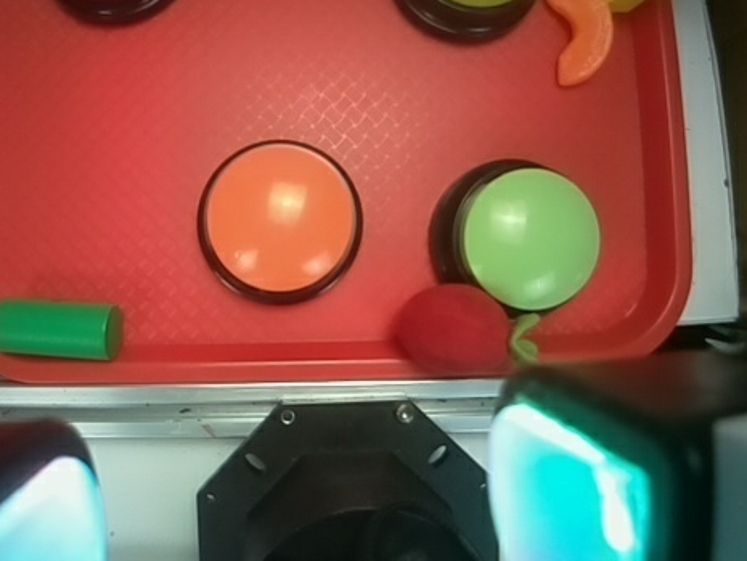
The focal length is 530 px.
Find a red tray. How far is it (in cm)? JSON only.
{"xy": [296, 58], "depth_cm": 29.0}
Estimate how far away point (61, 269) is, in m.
0.286
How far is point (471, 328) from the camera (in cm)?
24.4
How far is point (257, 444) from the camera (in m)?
0.264
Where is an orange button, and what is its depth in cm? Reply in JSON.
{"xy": [280, 216], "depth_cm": 25.6}
